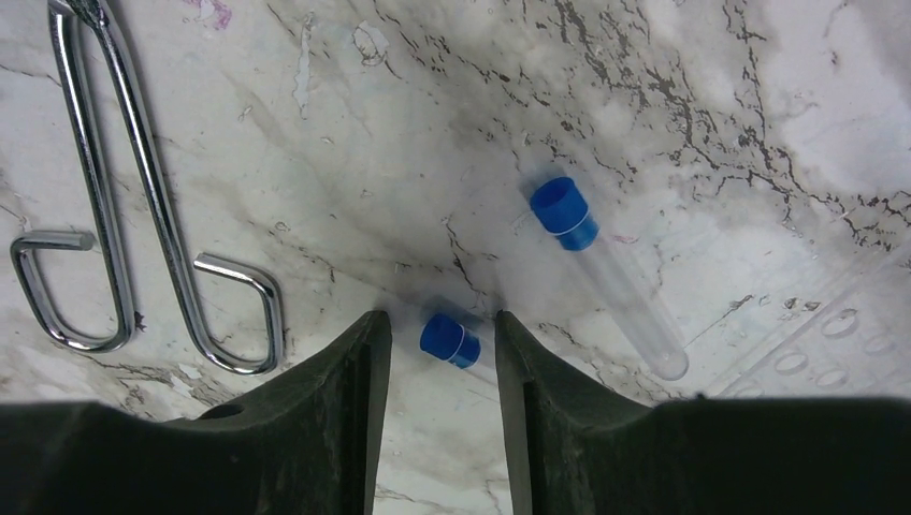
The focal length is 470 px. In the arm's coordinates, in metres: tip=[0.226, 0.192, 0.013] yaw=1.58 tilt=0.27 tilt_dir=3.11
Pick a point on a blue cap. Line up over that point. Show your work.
Blue cap: pixel (558, 203)
Where the gripper would land: (441, 319)
Offset right in the image ≈ 0.030 m
Offset up in the image ≈ 0.046 m
Image right, in the arm's axes = (cos(yaw), sin(yaw)) = (cos(1.58), sin(1.58)) = (-0.009, 1.000)
Image up, in the arm's axes = (-sin(yaw), cos(yaw)) = (-1.000, -0.009)
Move = offset right · image right + offset up · image up = 0.030 · (-0.009, 1.000) + 0.046 · (-1.000, -0.009) = (-0.046, 0.030) m
Goal = tip + move = (0.226, 0.192) + (-0.046, 0.030) = (0.180, 0.222) m
Length of the move = √((-0.046)² + 0.030²) = 0.055 m
Lined up to begin with (within 0.02 m)? 0.055 ≥ 0.02, so no
